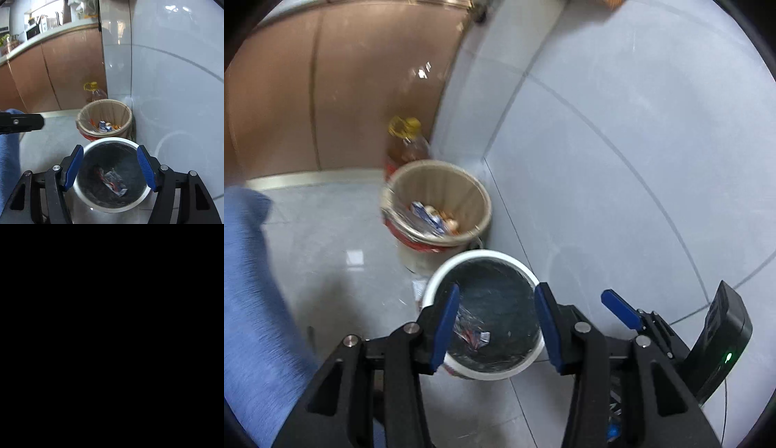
Q: Calculate the distance from the point at (393, 108) to the point at (547, 404). Report lengths in cm.
A: 107.1 cm
Q: How far into the scene is the point at (387, 162), counting from the camera (cm)?
A: 61.2 cm
Q: How far apart are the point at (503, 246) and the point at (626, 112) in real space, point to point (cm)?
A: 43.4 cm
Q: How much distance separates the camera from the point at (503, 246) (cm)?
A: 56.8 cm
Q: What is the distance between the camera and the point at (393, 108) (cm)?
A: 53.3 cm
Q: From where the camera sits, does the point at (613, 308) lie nearer than the point at (626, 112)? Return a boolean.
A: true
